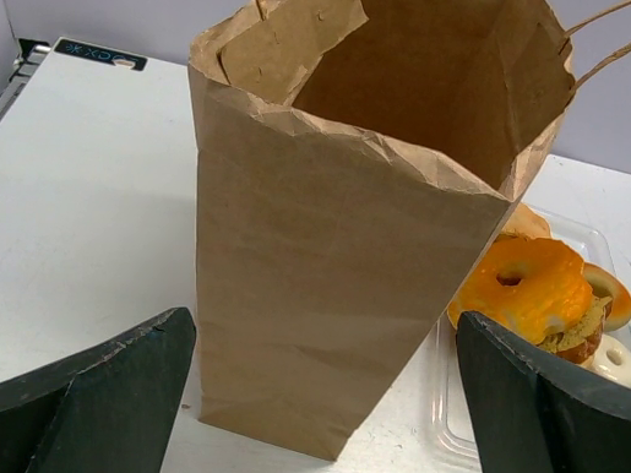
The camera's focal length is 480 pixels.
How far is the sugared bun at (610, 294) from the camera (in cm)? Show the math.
Physical span ≈ 7.5 cm
Edge pixels: (600, 267), (623, 325)
Span in pixels = √((623 - 600)² + (325 - 267)²) = 62 px
Depth = focal length · physical span / span in pixels = 480 · 7.5 / 62 = 58.1 cm
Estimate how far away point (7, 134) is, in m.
0.51
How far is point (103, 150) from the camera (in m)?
0.54
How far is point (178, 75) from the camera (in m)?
0.66
